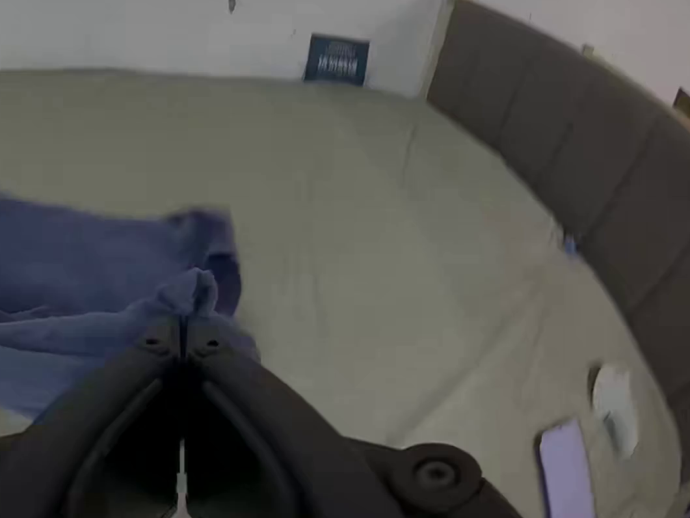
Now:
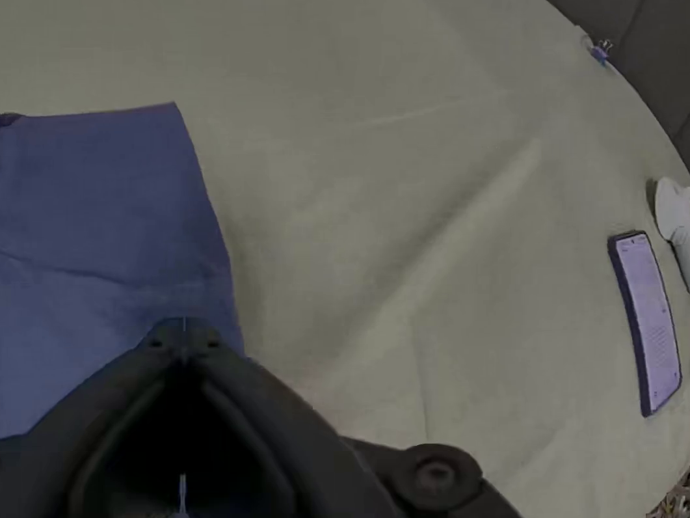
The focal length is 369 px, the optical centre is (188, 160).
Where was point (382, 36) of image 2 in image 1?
[362, 271]
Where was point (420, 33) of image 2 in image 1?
[396, 263]
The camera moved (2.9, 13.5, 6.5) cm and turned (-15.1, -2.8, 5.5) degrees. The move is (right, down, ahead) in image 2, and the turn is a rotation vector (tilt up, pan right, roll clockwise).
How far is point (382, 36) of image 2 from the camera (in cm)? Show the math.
Same point in image 1: (362, 271)
Lens distortion: too large to triangulate
Estimated depth ~ 34.0 cm
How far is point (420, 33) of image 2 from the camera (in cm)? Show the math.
Same point in image 1: (396, 263)
Lens distortion: too large to triangulate
Estimated depth ~ 34.3 cm
